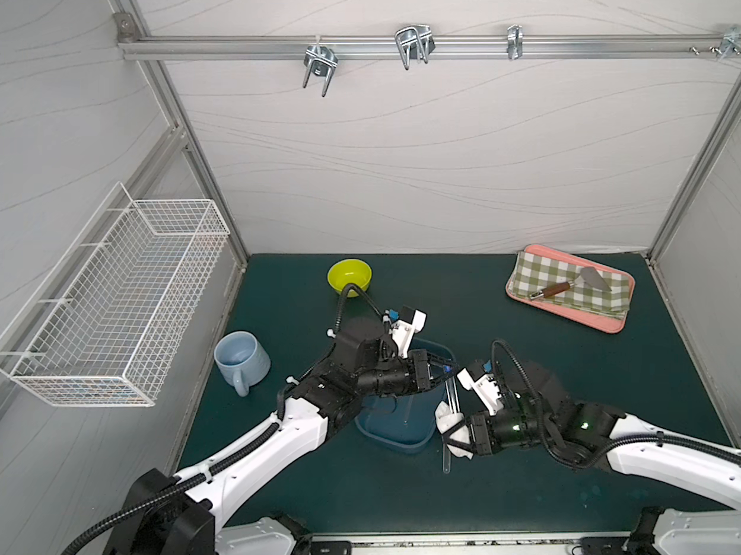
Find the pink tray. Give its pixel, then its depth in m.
(599, 297), 1.142 m
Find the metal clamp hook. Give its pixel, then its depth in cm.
(413, 43), 78.4 cm
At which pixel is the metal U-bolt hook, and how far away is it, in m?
(322, 60), 0.818 m
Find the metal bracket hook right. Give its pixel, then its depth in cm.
(731, 41), 78.0 cm
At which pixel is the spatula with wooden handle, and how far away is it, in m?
(589, 276), 1.176 m
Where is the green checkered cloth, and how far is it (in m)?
(555, 277), 1.185 m
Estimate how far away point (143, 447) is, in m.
0.835
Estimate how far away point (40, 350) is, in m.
0.585
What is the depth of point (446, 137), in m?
0.995
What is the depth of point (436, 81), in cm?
88.7
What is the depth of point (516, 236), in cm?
122.6
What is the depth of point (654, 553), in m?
0.641
